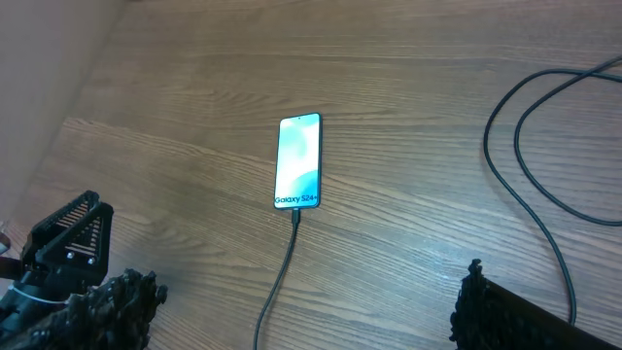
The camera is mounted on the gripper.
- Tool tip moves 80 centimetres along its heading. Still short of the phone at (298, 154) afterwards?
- Nope.
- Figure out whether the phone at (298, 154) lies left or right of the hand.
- I'd say left.
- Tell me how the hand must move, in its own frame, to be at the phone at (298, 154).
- It's 1.8 centimetres to the left, 11.2 centimetres down and 40.5 centimetres forward.
